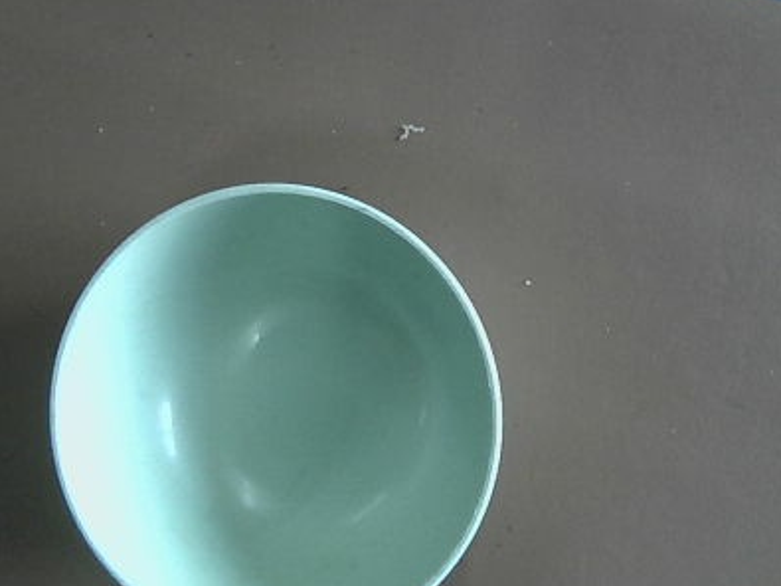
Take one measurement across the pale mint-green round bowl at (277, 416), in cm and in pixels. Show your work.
Actual size ≈ 13.5 cm
Opposite edges: (50, 417), (501, 417)
Size in pixels = 501 - 50 = 451 px
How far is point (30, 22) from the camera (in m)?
0.34
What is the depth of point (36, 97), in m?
0.33
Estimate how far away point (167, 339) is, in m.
0.30
